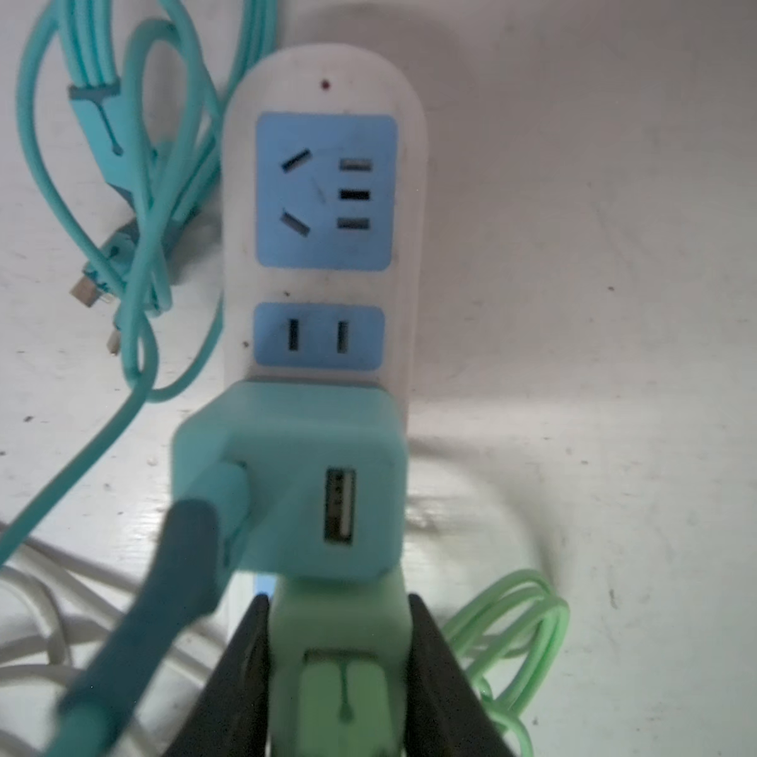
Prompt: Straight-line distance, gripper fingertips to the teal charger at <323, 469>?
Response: Approx. 35 mm

